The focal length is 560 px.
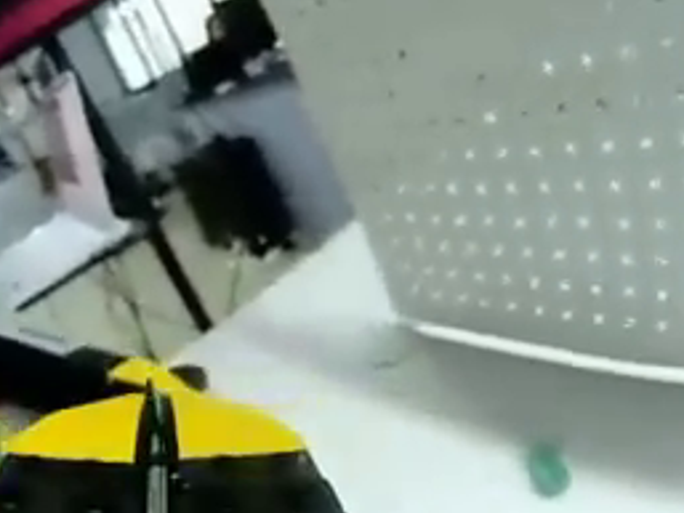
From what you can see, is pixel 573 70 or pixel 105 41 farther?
pixel 105 41

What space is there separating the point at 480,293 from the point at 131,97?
16.357ft

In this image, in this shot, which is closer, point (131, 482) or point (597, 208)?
point (131, 482)

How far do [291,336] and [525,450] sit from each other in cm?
31.4

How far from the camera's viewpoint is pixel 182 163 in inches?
110.16

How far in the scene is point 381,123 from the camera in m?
0.416

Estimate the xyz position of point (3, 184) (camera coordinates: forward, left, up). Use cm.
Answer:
(397.4, 272.5, 51.7)

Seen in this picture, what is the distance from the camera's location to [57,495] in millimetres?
68

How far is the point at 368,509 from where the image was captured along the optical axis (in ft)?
1.241

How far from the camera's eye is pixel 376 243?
510 mm

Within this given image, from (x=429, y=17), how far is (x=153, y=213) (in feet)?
2.395

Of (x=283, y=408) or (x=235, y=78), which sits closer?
(x=283, y=408)

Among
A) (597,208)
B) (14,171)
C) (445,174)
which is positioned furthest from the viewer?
(14,171)

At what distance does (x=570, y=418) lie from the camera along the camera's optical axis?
37.7 cm

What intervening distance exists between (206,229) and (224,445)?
298.3cm

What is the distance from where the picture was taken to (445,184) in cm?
41.2

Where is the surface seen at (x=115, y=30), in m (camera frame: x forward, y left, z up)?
(4.758, 2.116, 2.159)

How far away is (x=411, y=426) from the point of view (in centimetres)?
43.8

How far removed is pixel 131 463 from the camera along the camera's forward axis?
82 millimetres

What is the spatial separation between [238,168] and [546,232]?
247.3 cm

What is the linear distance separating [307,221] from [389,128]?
255.5cm

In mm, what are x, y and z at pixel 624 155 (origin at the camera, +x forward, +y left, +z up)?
(300, -170, 47)

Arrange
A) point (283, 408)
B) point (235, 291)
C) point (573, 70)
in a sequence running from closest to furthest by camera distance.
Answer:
point (573, 70), point (283, 408), point (235, 291)
